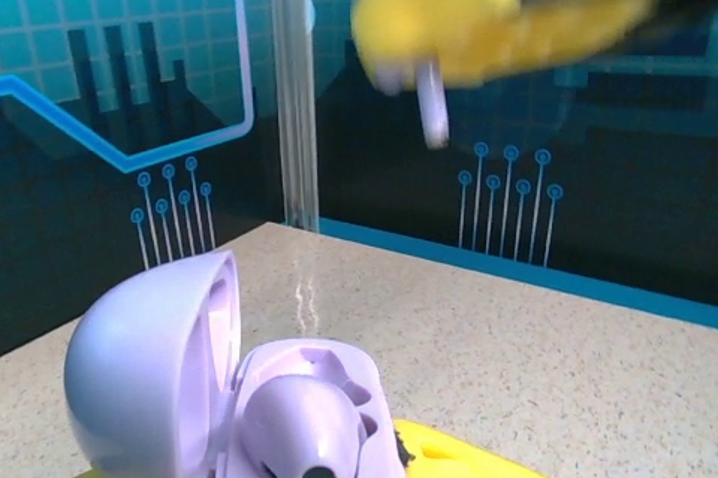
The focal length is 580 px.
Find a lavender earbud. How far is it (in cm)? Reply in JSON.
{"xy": [302, 429], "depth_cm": 5.7}
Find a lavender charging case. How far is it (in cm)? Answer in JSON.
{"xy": [169, 424], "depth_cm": 5.1}
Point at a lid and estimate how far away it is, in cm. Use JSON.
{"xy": [153, 357], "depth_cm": 5.4}
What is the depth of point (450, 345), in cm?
55.3
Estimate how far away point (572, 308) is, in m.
0.603
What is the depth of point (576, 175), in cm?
64.7
